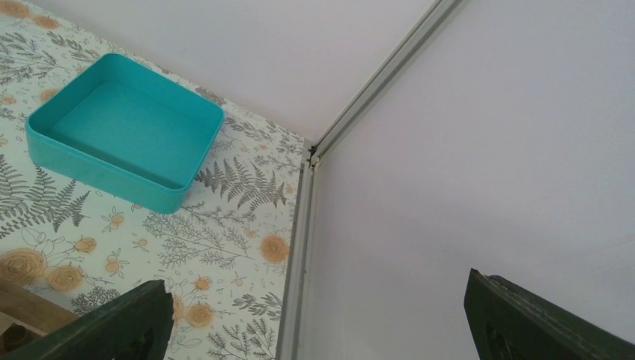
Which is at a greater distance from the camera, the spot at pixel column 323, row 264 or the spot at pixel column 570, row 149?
The spot at pixel column 323, row 264, I'd say.

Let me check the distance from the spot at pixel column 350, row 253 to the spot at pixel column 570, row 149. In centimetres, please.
It comes to 28.9 cm.

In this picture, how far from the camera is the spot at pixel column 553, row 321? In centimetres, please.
Close to 6.5 cm.

